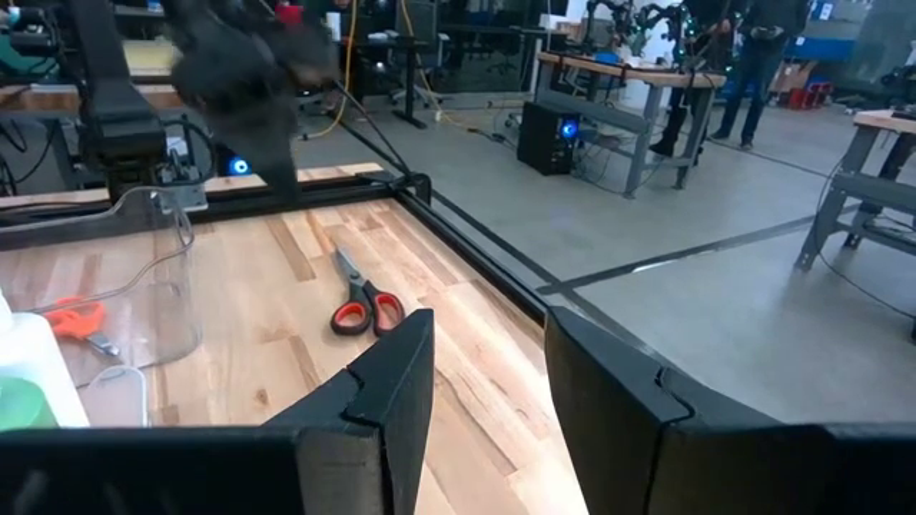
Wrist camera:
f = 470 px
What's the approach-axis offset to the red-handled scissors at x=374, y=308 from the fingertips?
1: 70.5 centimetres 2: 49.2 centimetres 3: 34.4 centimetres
3
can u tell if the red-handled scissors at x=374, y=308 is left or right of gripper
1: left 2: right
1
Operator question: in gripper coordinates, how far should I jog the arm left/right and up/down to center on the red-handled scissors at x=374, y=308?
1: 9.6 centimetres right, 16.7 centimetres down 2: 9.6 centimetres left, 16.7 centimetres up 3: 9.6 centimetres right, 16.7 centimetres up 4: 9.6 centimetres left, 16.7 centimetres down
4
